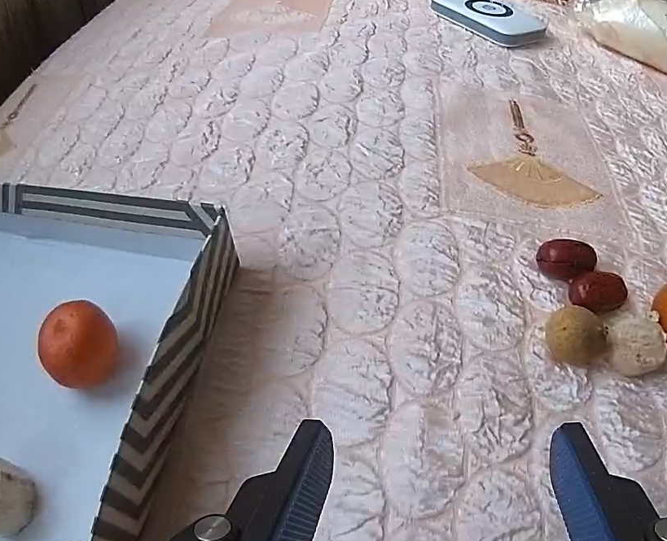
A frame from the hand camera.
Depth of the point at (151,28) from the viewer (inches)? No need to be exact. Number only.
16

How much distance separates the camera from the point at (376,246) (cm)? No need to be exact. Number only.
23

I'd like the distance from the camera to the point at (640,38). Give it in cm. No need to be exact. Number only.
33

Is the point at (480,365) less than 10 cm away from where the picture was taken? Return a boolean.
false

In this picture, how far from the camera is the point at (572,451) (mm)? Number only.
94

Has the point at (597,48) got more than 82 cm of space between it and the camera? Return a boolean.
false

